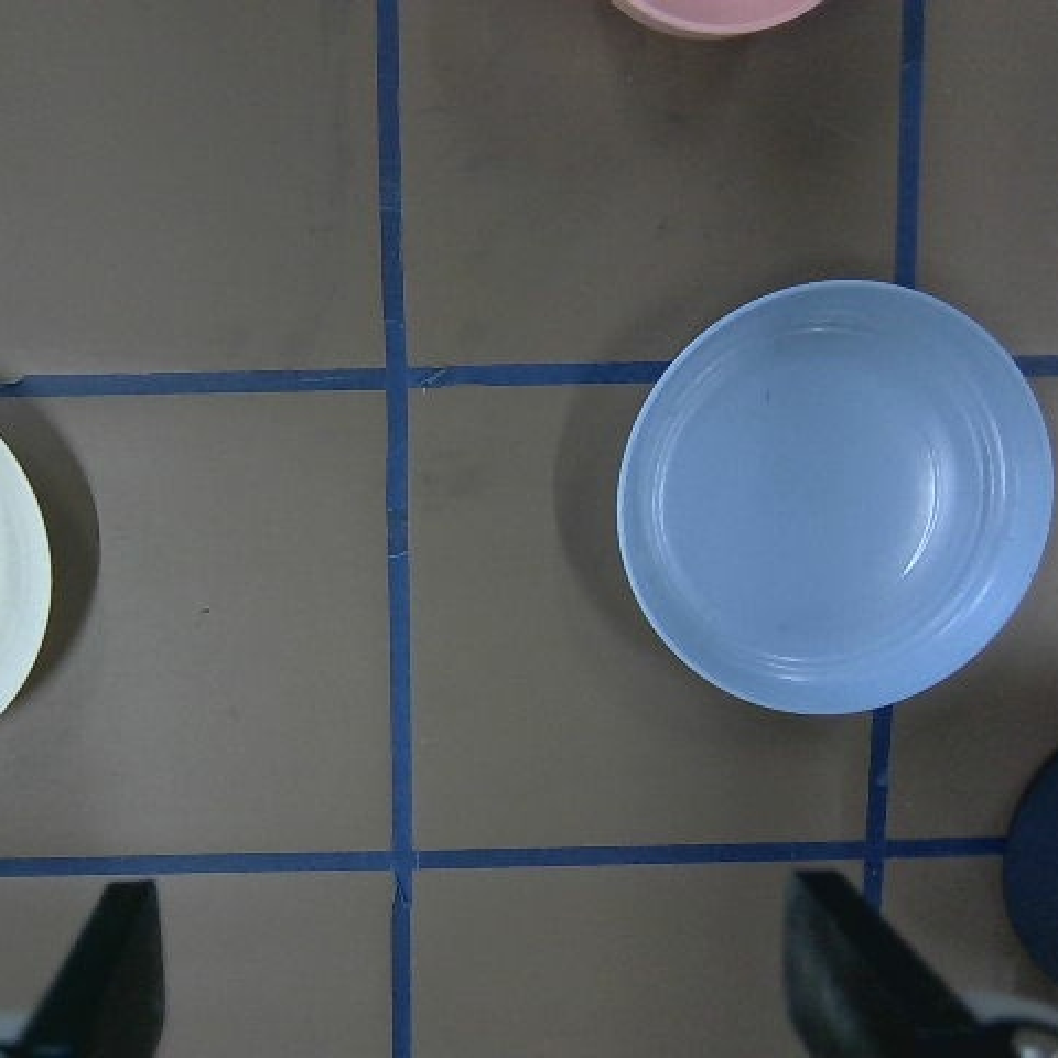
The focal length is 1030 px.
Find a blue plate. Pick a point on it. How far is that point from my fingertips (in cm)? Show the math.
Where the fingertips would meet: at (465, 898), depth ≈ 16.0 cm
Blue plate: at (834, 497), depth ≈ 48.9 cm
Forward = object depth - fingertip depth = 48.9 - 16.0 = 32.9 cm
Right of the fingertips ≈ 20.0 cm
Down from the fingertips ≈ -7.3 cm
Straight-line distance = √(forward² + right² + down²) = √(32.9² + 20.0² + (-7.3)²) = 39.2 cm
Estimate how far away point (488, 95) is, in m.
0.47
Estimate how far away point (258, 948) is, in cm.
52.3
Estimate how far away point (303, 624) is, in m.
0.50
